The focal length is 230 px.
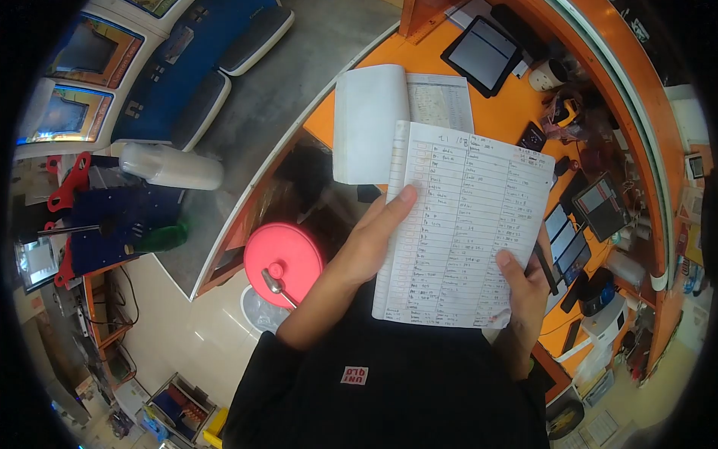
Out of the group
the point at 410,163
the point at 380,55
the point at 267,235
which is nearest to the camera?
the point at 410,163

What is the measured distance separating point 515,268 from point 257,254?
2.763 feet

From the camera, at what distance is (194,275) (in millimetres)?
654

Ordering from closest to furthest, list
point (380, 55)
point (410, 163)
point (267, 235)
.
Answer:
point (410, 163), point (380, 55), point (267, 235)

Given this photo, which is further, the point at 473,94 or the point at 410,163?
the point at 473,94

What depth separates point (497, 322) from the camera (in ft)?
0.74

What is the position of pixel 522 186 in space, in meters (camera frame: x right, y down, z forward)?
(0.166, -0.039, 0.193)

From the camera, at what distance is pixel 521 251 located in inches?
8.27

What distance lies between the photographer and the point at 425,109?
20.62 inches

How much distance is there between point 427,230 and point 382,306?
97 mm

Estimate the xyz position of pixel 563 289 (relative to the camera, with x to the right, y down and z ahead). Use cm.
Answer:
(73.2, 23.3, 56.5)

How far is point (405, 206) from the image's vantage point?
0.636 ft

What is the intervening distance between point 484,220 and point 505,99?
0.55 meters

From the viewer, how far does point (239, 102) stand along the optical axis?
0.57 meters

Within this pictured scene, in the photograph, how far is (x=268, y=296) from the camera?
846 millimetres

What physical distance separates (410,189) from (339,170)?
1.293 ft

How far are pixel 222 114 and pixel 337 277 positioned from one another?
26.21 inches

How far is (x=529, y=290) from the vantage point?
0.616 feet

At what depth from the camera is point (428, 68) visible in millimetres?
503

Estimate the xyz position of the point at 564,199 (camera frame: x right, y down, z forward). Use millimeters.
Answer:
(662, -85, 529)

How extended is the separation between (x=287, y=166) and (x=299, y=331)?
0.79 meters

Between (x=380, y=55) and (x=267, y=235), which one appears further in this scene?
(x=267, y=235)
